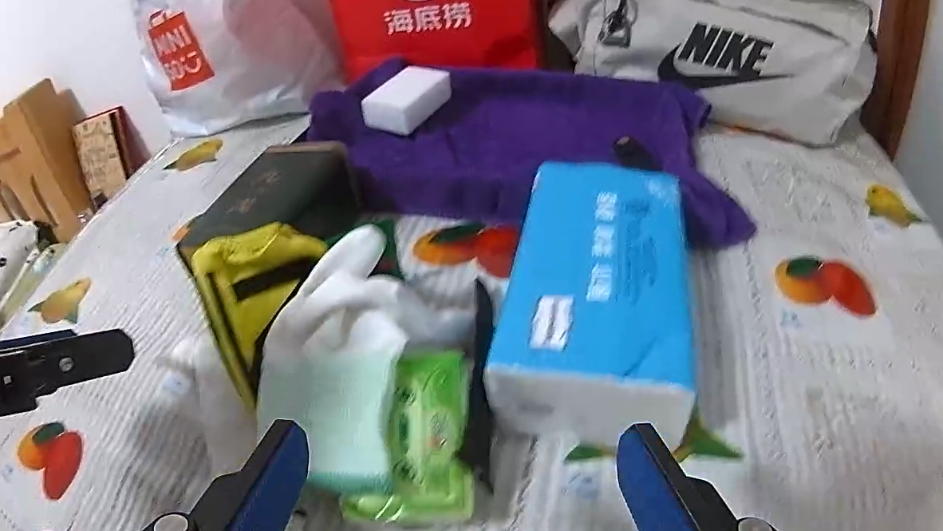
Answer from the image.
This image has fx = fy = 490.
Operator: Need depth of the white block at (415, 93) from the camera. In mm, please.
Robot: About 427 millimeters.
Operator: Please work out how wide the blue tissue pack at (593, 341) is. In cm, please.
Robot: About 8.4 centimeters.
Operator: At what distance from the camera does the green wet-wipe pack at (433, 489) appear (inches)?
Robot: About 7.4 inches.
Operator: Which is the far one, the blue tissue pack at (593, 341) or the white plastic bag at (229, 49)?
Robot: The white plastic bag.
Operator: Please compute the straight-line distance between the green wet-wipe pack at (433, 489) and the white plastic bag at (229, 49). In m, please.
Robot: About 0.492 meters.
